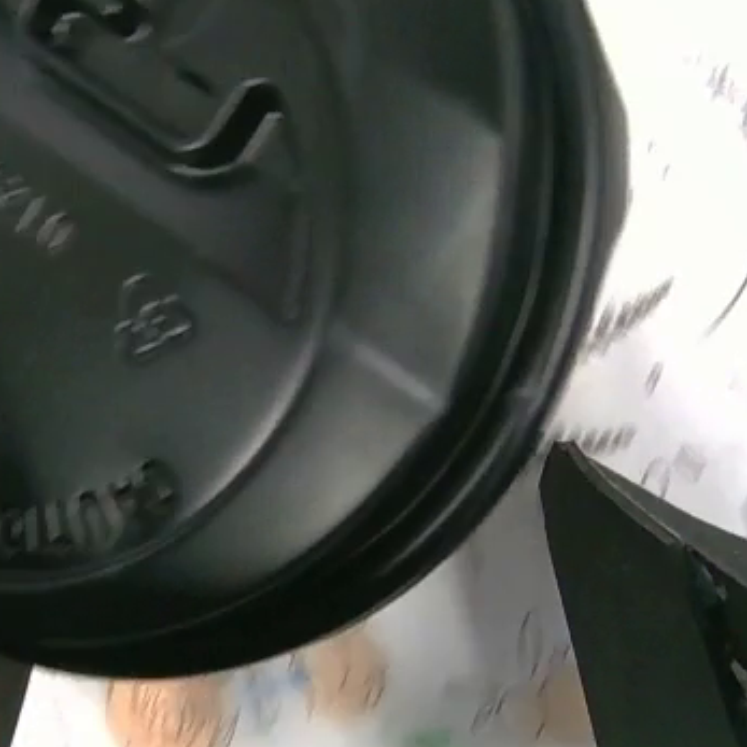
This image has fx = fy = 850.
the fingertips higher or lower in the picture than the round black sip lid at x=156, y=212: Lower
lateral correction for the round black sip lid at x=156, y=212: Left by 0.4 inches
